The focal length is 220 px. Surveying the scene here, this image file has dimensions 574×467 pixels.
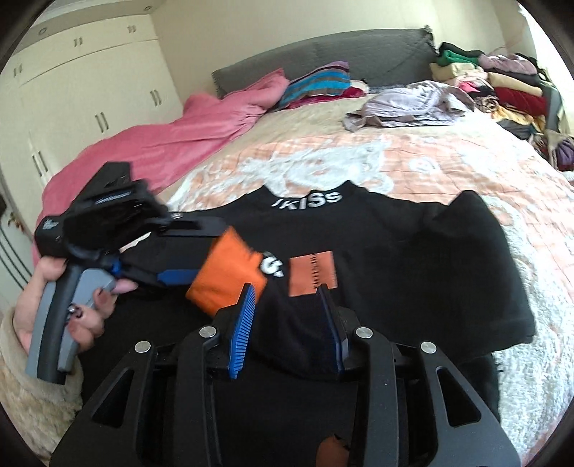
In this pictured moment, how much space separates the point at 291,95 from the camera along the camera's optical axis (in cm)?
145.8

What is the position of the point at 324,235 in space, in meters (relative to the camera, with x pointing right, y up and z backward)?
(0.041, 0.000, -0.229)

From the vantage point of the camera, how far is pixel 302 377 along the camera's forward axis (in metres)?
0.12

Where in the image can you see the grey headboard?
[323,61]

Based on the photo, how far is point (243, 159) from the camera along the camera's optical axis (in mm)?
539

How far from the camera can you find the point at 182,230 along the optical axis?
152 millimetres

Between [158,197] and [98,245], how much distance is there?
583 millimetres

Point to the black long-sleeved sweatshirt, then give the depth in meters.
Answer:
(412, 273), 0.160 meters

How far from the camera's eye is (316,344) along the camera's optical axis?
0.463ft

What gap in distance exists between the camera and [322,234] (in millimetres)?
231

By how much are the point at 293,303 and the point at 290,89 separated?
5.800ft

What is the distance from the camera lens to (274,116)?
1276mm

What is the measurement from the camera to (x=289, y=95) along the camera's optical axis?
4.828 feet

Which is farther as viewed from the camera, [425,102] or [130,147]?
[130,147]

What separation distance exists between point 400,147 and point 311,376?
0.44 metres

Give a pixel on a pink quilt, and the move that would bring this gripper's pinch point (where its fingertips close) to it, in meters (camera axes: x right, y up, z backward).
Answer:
(161, 143), offset (-0.473, 0.385, -0.559)

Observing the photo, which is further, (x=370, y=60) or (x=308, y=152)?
(x=370, y=60)

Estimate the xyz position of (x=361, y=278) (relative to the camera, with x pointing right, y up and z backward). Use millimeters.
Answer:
(64, -36, -177)

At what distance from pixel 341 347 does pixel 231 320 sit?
0.149 feet
